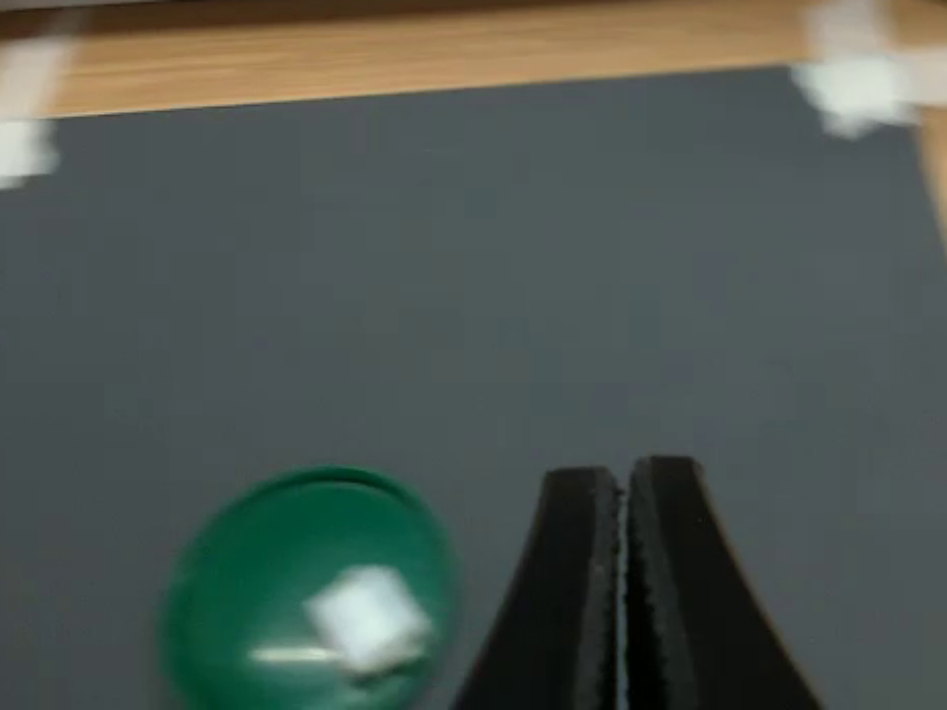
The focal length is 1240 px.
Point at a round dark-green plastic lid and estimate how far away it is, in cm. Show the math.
Position in the image: (242, 647)
Edge pixels: (170, 589), (455, 589)
Apparent size = 455 − 170 = 285 px
Actual size ≈ 8.8 cm
Distance from the camera = focal length × actual size / apparent size = 1240 × 8.8 / 285 = 38.3 cm
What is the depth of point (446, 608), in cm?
38.0
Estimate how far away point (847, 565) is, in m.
0.39
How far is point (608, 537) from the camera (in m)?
0.10
